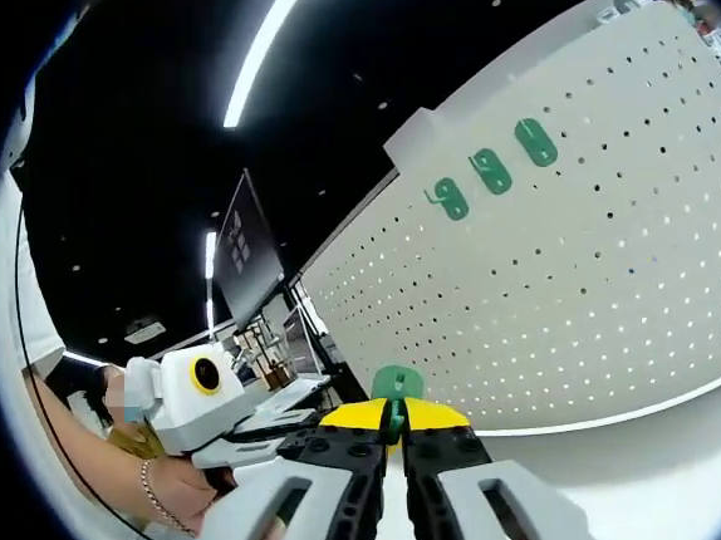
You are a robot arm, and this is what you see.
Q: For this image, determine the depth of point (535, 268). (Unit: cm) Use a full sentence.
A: The depth of point (535, 268) is 21 centimeters.
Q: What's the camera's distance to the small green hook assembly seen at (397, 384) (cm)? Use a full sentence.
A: The distance from the camera to the small green hook assembly seen at (397, 384) is 12 centimeters.
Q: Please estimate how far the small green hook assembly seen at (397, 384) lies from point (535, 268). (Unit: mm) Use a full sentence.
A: Going straight from the small green hook assembly seen at (397, 384) to point (535, 268) covers 176 millimeters.
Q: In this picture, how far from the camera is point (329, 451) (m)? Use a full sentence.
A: The depth of point (329, 451) is 0.06 meters.
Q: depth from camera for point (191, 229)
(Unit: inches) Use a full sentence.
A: From the viewpoint of this photo, point (191, 229) is 107 inches away.
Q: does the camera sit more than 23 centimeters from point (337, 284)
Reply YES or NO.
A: YES
